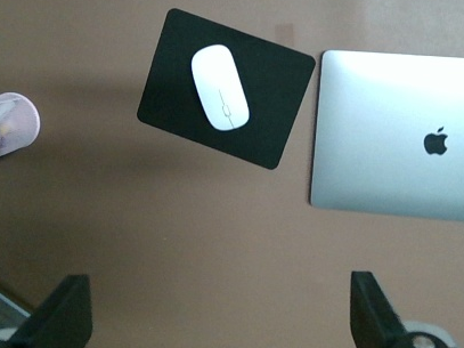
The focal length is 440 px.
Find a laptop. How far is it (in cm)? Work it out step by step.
Location: (425, 136)
Edge pixels: (432, 217), (447, 58)
Size in the image = √((447 - 432)² + (217 - 58)²) = 160 px
Actual size ≈ 20.8 cm
Distance from the camera = focal length · actual size / size in the image = 440 · 20.8 / 160 = 57.2 cm
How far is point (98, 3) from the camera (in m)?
0.595
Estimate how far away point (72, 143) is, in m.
0.632
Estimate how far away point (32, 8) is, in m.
0.607
